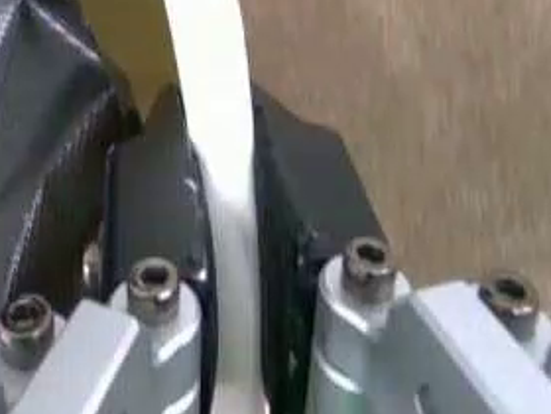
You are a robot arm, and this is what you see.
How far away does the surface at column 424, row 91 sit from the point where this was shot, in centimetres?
40.2 centimetres
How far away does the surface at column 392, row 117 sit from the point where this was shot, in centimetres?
40.2 centimetres
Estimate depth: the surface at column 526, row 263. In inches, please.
15.1 inches
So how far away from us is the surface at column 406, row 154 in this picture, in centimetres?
39.8 centimetres
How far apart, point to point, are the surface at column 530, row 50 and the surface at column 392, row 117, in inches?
3.1 inches
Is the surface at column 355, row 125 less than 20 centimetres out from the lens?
nope
